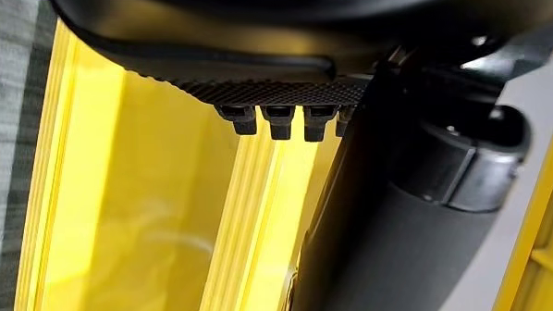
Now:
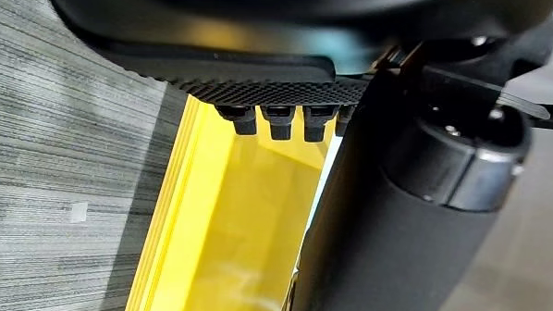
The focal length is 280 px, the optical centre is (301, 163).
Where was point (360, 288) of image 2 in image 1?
on the gripper
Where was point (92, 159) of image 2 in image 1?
out of view
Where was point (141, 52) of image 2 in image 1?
on the gripper
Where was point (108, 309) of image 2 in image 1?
[8, 257]
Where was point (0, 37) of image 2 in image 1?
out of view
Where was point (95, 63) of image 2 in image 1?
out of view
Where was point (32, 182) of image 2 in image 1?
out of view
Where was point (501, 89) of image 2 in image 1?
on the gripper
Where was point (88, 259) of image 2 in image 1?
out of view
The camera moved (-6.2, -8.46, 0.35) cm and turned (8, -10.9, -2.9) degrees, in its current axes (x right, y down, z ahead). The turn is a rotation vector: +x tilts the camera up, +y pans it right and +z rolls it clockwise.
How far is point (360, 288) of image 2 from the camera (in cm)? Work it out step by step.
Same point in image 1: it moves with the camera, so can't triangulate
Estimated depth: about 7.0 cm
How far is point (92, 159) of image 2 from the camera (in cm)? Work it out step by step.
Same point in image 1: out of view, so can't triangulate
Estimated depth: about 56.3 cm
